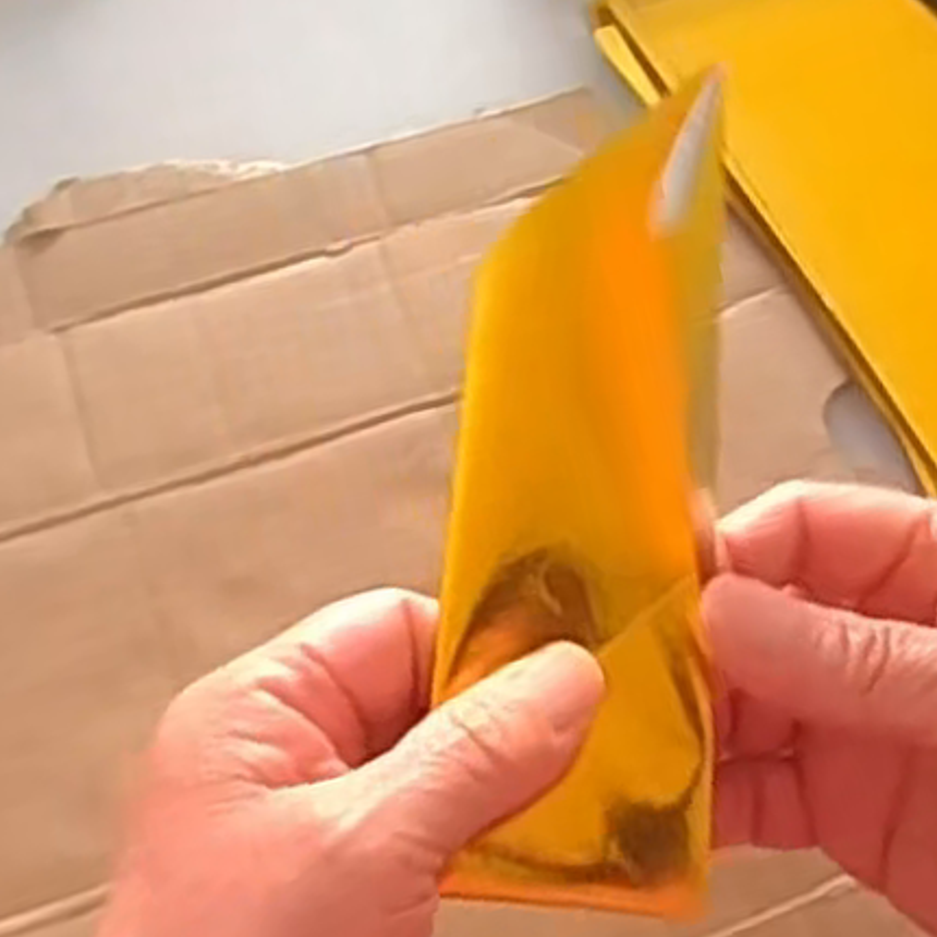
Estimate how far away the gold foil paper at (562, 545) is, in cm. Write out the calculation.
Endpoints: (647, 108), (631, 913)
Real span ≈ 15.5 cm
Span in the image = √((647 − 631)² + (913 − 108)²) = 805 px
Focal length ≈ 1490 px
Distance = focal length × real span ÷ span in the image = 1490 × 15.5 ÷ 805 = 28.7 cm
